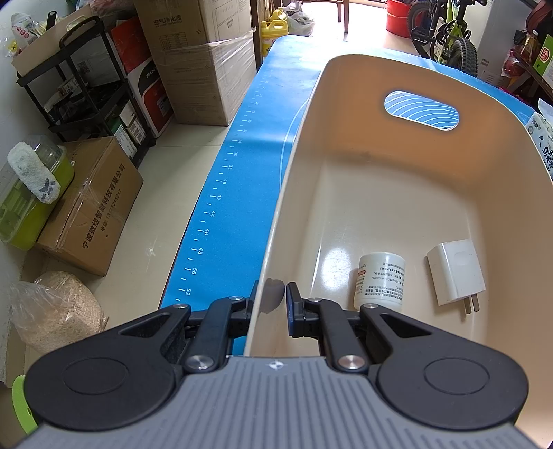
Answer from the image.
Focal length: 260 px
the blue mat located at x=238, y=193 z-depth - 9.7 inches
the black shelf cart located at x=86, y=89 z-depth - 20.0 inches
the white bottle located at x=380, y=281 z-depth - 6.7 inches
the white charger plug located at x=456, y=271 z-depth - 6.7 inches
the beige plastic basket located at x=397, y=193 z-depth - 9.4 inches
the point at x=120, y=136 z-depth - 28.6 inches
